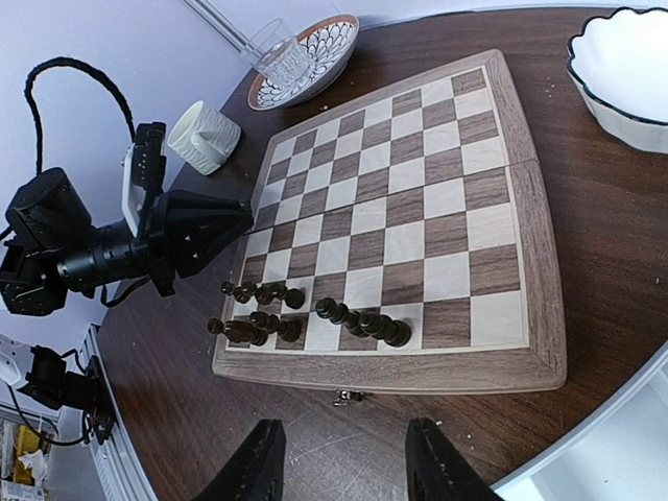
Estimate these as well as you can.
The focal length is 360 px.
does the board near x=418, y=209 fall within 36 centimetres of gripper tips
Write 1 for yes and 0 for no. 1
